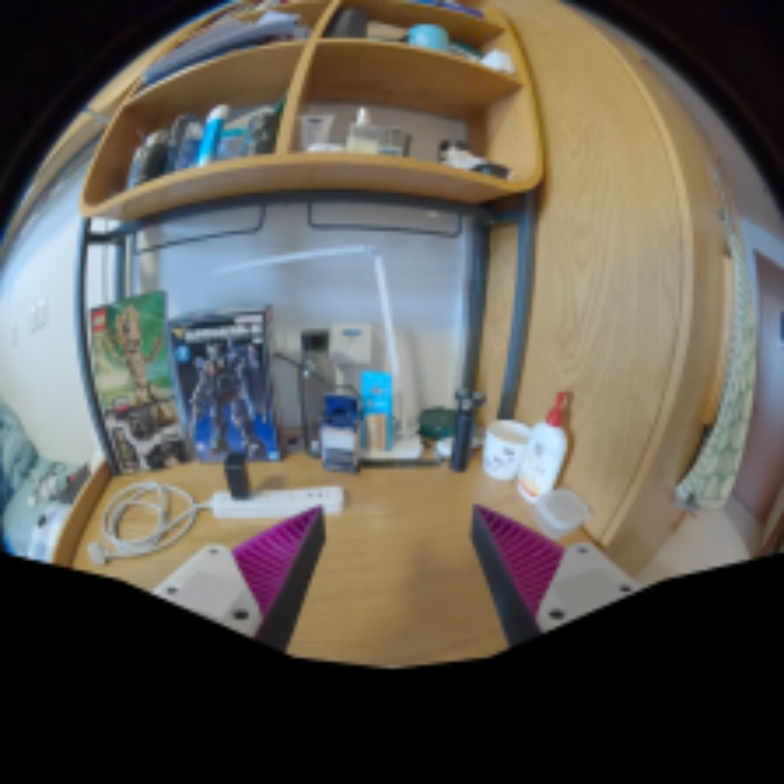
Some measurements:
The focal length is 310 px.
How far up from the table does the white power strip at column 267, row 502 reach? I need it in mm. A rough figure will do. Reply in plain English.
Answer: Its top is 28 mm up.
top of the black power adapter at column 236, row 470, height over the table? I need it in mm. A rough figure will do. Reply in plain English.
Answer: It reaches 95 mm.
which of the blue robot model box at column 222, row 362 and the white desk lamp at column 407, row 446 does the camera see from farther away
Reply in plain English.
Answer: The white desk lamp is the farther one.
